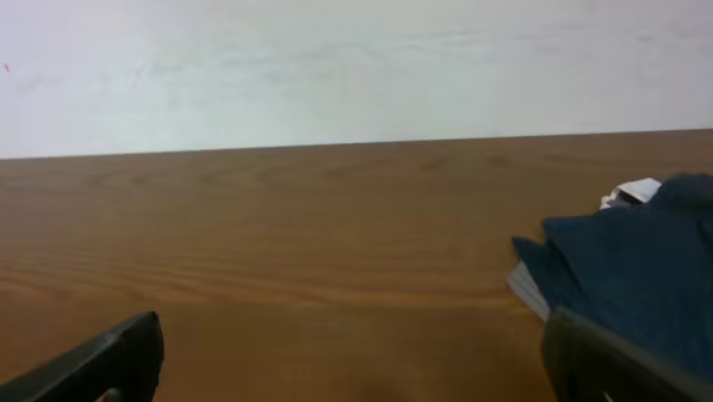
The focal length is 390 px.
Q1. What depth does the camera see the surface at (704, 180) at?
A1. 33.5 cm

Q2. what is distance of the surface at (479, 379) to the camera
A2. 25.9 cm

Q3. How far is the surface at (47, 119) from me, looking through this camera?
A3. 67.5 cm

